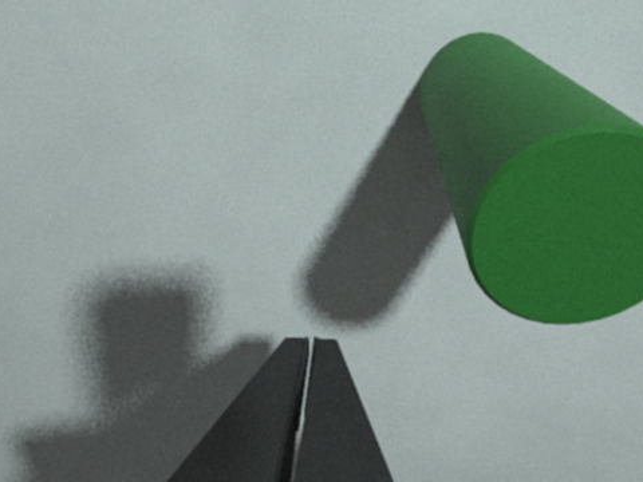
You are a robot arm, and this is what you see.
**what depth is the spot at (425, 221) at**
6.6in.

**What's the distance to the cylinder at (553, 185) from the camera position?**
2.7in.

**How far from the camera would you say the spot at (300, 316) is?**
7.5in.

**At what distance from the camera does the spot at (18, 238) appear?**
7.3in.

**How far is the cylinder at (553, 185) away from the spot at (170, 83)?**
4.8in.

